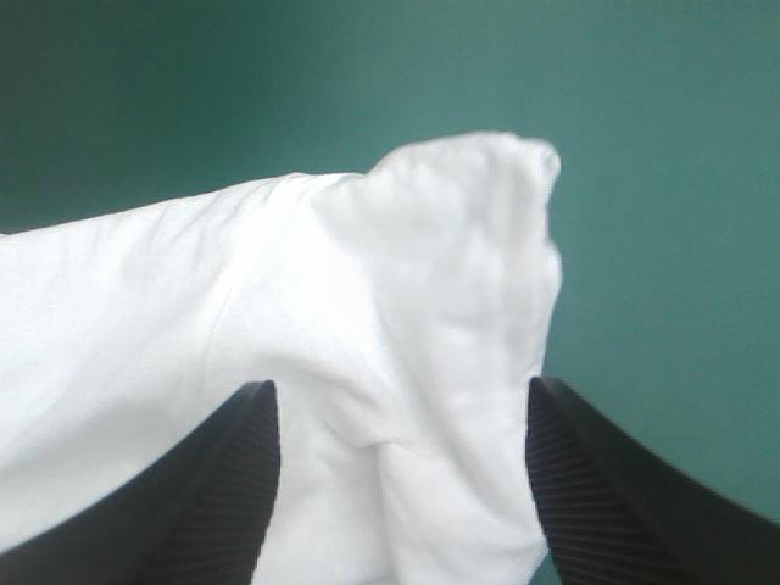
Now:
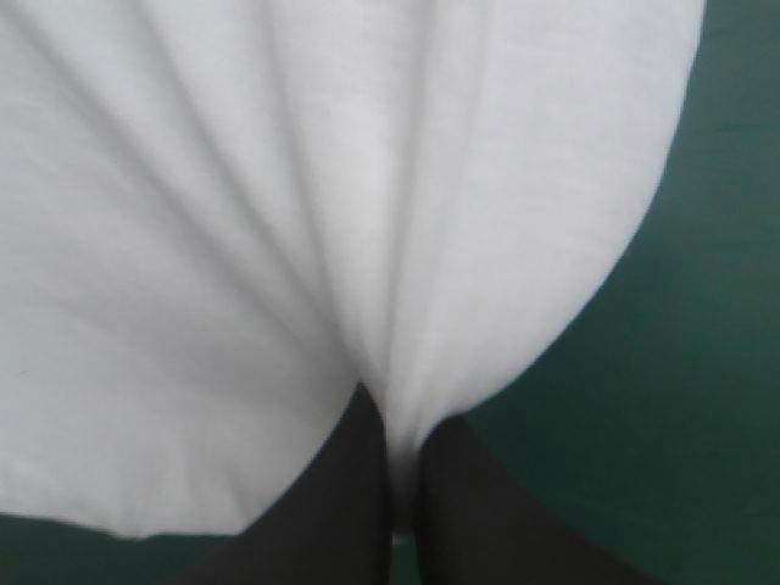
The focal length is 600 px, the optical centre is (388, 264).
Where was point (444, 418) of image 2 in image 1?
on the gripper
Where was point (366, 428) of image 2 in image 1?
on the gripper
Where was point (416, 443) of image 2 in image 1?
on the gripper
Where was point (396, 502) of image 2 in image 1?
on the gripper
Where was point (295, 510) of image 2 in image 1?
on the gripper
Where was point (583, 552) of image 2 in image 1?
on the gripper
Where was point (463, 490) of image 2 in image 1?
on the gripper
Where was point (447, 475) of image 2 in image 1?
on the gripper
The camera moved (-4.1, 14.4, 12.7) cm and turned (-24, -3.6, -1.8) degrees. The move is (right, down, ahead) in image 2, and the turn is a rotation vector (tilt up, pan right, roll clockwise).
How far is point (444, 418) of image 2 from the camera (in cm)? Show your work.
Same point in image 1: it moves with the camera, so can't triangulate
Estimated depth ≈ 9.9 cm
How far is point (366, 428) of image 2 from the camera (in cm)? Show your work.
Same point in image 1: it moves with the camera, so can't triangulate
Estimated depth ≈ 9.7 cm
